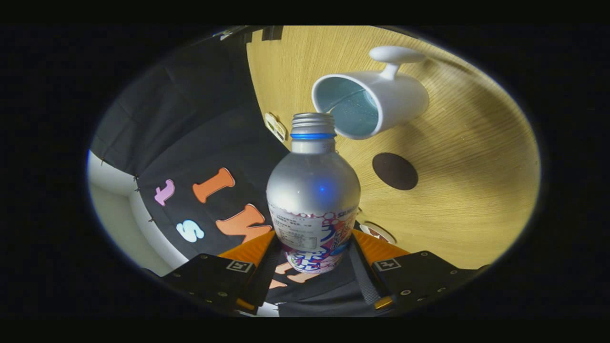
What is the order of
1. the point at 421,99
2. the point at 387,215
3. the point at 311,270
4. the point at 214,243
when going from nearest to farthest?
the point at 421,99
the point at 311,270
the point at 387,215
the point at 214,243

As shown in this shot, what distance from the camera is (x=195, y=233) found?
0.58 m

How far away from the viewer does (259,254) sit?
0.09m

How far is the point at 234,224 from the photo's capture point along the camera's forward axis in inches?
24.65

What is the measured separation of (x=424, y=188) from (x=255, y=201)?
24.96 inches

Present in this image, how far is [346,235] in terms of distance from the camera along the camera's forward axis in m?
0.11

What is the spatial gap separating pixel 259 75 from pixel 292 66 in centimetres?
17.6

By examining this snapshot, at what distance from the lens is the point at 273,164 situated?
692 millimetres

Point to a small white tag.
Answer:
(275,126)

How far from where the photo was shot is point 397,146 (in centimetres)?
17.3

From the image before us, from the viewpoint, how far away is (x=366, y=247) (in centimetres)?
10.0

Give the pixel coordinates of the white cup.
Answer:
[376, 102]

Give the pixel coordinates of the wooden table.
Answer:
(467, 191)

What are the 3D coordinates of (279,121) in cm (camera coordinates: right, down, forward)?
(-8.9, -19.7, 44.1)

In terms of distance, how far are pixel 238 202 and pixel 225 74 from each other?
660 mm

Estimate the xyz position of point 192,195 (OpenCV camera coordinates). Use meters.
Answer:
(-0.558, 0.098, 0.596)

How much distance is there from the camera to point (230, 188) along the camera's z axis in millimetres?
641

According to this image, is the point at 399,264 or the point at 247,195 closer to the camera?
the point at 399,264

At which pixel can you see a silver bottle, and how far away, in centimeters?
(312, 191), 8.4 centimeters

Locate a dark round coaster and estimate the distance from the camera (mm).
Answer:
[394,170], 209 mm

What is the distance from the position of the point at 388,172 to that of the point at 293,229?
0.19m

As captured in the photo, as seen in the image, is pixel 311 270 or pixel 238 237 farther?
pixel 238 237
